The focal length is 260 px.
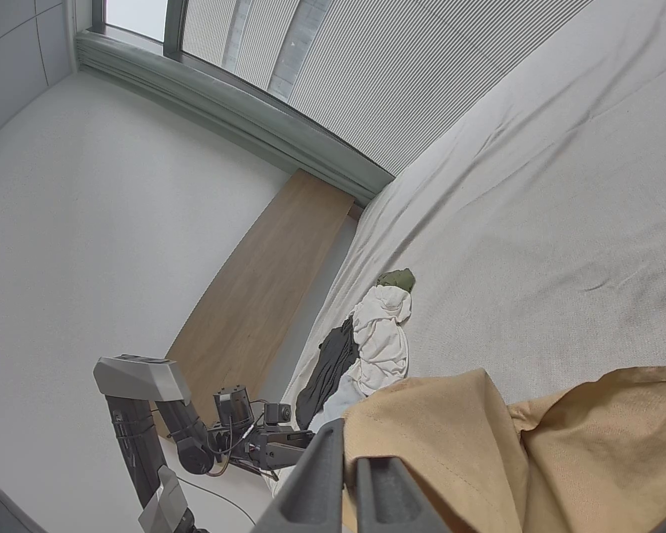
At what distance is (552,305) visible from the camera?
0.775 ft

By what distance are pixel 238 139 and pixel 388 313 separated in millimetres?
1459

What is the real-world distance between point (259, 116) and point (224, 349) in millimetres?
1163

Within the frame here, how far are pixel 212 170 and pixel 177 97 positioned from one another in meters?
0.547

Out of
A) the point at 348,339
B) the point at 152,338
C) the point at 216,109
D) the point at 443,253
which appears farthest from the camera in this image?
the point at 216,109

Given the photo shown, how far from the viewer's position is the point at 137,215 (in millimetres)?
1102

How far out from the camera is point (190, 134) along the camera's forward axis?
4.598ft

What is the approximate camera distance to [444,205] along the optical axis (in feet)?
2.076

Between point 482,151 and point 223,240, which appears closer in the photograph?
point 482,151

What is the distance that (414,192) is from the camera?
90.8cm

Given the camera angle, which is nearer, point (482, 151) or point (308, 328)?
point (482, 151)

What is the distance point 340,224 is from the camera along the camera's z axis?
1.439 metres

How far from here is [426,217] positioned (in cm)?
67.5

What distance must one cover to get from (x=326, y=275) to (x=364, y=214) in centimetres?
40.6

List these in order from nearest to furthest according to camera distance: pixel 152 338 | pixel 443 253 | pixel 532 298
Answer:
pixel 532 298, pixel 443 253, pixel 152 338

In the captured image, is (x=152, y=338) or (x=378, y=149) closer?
(x=152, y=338)

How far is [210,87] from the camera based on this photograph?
3.922 ft

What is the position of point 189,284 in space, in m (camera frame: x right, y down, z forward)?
(-0.647, 0.074, 1.082)

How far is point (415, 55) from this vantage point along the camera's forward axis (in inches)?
35.97

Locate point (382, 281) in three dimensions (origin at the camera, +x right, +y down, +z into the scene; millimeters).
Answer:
(127, 38, 654)

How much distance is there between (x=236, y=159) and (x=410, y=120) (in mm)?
1004

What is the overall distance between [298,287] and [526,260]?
99.1 cm

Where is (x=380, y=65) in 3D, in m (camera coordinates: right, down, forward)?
(0.203, -0.923, 1.008)
